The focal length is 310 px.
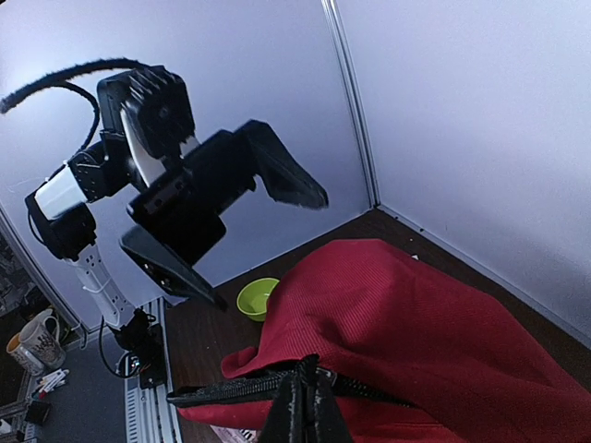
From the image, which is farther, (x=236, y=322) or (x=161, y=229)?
(x=236, y=322)

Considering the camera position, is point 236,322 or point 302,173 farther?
point 236,322

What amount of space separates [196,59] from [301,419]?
0.763 m

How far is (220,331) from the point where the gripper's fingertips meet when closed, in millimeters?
655

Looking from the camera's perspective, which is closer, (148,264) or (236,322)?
(148,264)

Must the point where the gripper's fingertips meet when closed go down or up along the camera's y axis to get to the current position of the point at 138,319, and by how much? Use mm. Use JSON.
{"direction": "down", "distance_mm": 161}

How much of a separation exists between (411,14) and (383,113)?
0.954 feet

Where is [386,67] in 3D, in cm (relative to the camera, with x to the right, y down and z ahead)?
(20.8, -36.6, 67.5)

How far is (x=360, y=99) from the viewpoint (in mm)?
836

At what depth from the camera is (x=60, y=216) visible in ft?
1.255

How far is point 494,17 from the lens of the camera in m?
0.364

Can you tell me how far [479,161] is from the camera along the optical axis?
0.545 m

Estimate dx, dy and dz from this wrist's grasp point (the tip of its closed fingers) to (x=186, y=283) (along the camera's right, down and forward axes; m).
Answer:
(-0.067, -0.018, 0.078)

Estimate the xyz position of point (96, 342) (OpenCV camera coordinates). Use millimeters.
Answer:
(-588, 356, 725)

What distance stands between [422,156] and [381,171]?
0.205m

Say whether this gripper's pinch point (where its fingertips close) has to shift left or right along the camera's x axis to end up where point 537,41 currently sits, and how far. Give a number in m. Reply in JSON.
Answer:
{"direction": "right", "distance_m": 0.352}

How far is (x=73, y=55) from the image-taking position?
0.516 metres

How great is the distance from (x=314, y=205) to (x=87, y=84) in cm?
66.9

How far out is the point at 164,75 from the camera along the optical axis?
146 millimetres

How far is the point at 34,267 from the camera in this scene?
636mm

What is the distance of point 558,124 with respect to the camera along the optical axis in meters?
0.350

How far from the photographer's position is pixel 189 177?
8.43 inches

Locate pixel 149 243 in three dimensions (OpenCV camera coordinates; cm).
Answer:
(-9.2, 1.4, 17.5)

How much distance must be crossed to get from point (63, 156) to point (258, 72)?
526mm

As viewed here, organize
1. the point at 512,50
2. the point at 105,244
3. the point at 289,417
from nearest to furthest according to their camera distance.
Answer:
the point at 289,417 < the point at 512,50 < the point at 105,244

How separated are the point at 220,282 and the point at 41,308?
66.0 centimetres

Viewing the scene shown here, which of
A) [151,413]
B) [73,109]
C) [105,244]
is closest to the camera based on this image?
[151,413]
